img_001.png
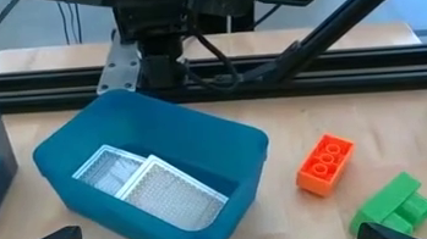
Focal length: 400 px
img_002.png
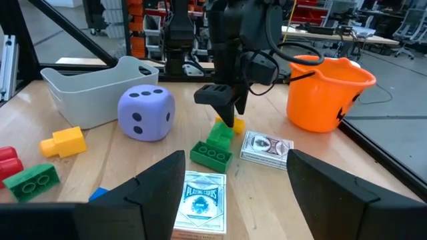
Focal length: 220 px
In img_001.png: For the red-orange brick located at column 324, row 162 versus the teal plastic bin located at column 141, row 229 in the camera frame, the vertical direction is up.
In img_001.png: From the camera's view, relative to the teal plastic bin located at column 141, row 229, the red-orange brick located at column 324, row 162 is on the right.
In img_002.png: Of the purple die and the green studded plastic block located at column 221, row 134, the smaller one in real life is the green studded plastic block.
